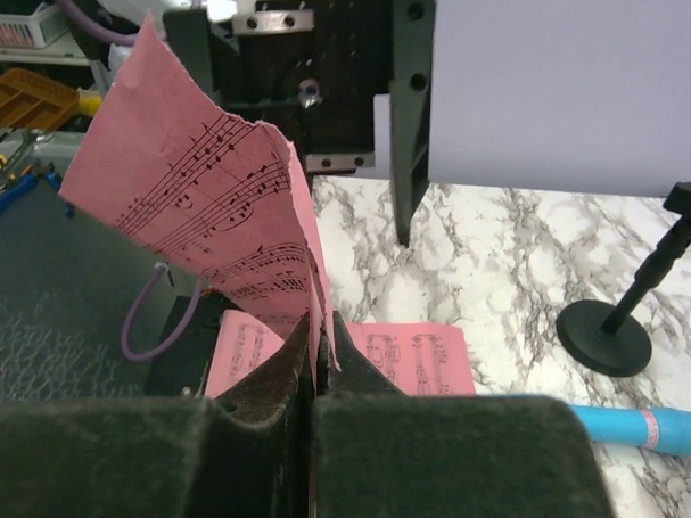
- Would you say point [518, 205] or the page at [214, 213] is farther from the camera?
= point [518, 205]
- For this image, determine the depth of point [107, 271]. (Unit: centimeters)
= 59.1
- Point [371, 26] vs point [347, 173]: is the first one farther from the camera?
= no
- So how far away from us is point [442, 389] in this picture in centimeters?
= 48.6
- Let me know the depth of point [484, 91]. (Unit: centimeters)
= 71.7
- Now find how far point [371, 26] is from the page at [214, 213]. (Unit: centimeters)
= 14.3
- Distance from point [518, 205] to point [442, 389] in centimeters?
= 40.1
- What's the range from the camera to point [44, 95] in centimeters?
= 193.5
